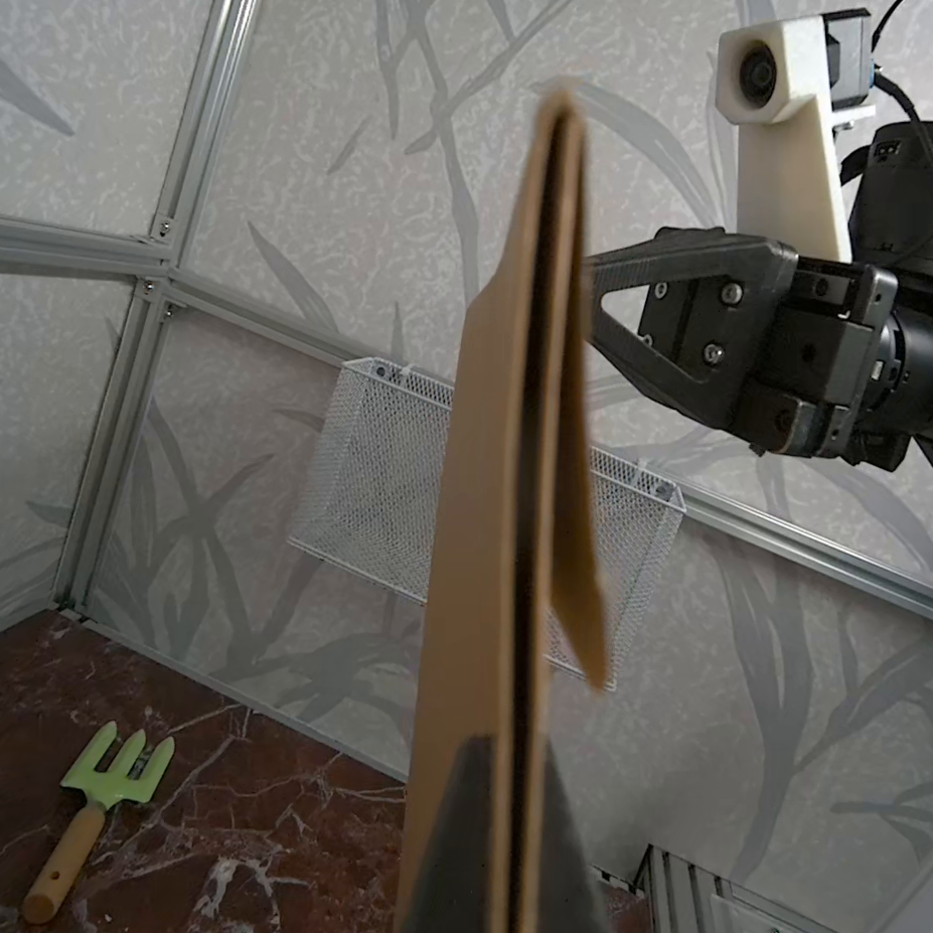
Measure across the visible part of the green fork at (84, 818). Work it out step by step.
Actual size ≈ 16.8 cm
Edges: (21, 909), (144, 735)
Size in pixels = sqrt((144 - 21)^2 + (909 - 735)^2) = 213 px
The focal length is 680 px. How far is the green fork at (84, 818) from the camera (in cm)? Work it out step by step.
Depth = focal length * actual size / size in pixels = 680 * 16.8 / 213 = 53.6 cm
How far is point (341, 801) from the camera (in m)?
0.65
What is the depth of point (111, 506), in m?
0.82
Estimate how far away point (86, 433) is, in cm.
77.2
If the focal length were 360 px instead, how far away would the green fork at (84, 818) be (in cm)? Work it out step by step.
Depth = focal length * actual size / size in pixels = 360 * 16.8 / 213 = 28.4 cm
